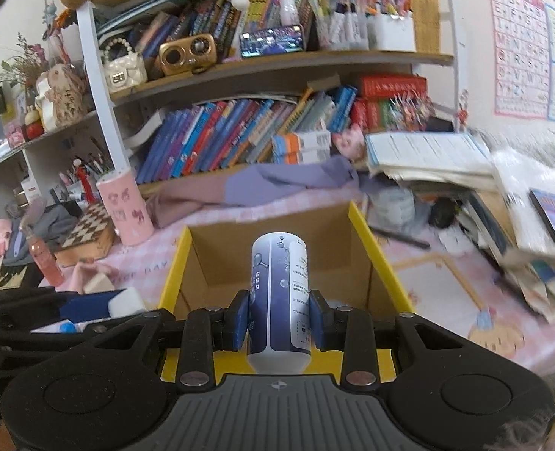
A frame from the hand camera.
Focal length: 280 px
Depth of the blue-and-white cylindrical bottle from the viewer, in millimeters? A rough figure will do. -> roughly 126 mm
Does the camera see point (x=131, y=179) from a shorter distance than point (x=185, y=277)? -> nope
Give the pixel coordinates of the yellow cardboard box. -> (x=377, y=257)
